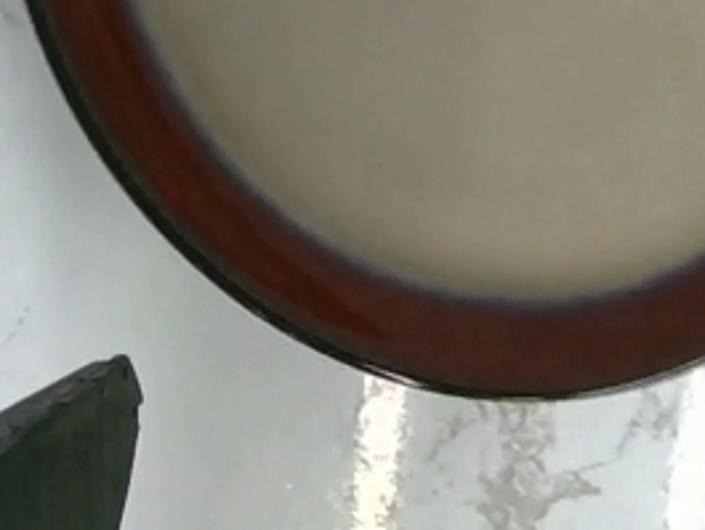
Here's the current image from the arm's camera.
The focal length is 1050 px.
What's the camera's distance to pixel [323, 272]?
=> That's 7.5 in.
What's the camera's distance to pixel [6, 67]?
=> That's 8.5 in.
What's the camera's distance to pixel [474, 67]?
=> That's 8.0 in.
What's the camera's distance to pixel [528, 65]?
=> That's 8.1 in.
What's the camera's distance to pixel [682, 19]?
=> That's 8.3 in.
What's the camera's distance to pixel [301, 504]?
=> That's 10.1 in.
